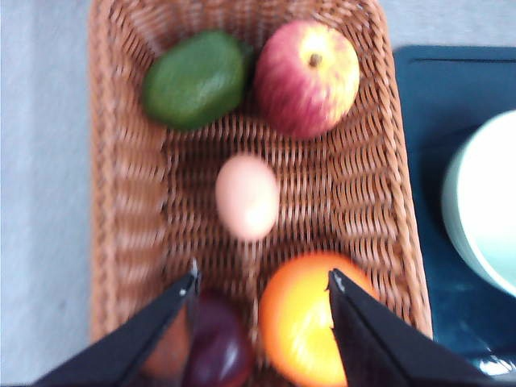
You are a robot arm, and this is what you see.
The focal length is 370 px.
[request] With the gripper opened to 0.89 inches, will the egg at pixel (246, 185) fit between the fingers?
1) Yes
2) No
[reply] 2
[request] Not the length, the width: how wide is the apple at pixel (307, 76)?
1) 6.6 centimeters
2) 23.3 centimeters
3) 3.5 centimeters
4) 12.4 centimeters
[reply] 1
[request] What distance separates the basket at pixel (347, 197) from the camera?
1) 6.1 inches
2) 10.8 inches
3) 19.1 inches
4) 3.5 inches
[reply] 2
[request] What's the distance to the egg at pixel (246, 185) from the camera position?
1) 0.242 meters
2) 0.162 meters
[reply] 1
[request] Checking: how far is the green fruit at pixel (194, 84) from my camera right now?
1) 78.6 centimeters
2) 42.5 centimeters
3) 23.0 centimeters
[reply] 3
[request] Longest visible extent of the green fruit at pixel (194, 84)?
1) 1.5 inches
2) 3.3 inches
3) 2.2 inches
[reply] 2
